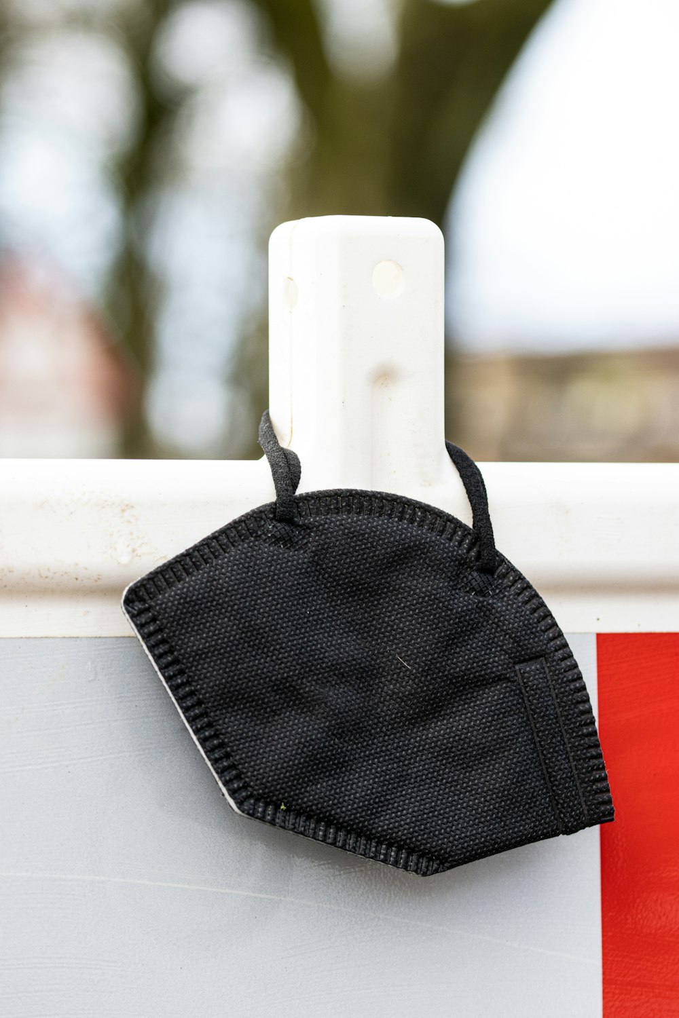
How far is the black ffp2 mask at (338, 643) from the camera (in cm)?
80.6
